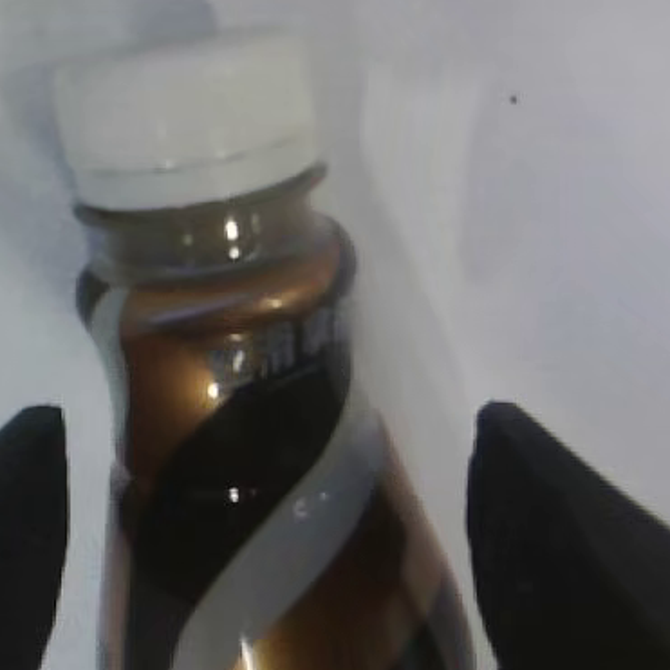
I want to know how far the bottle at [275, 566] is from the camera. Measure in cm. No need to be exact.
10
